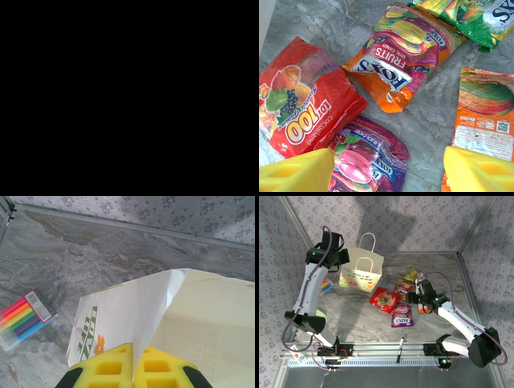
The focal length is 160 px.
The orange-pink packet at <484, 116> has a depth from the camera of 180 mm.
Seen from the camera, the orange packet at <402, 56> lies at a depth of 210 mm.
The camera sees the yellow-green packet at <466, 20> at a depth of 196 mm.
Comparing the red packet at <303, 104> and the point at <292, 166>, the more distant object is the red packet at <303, 104>.
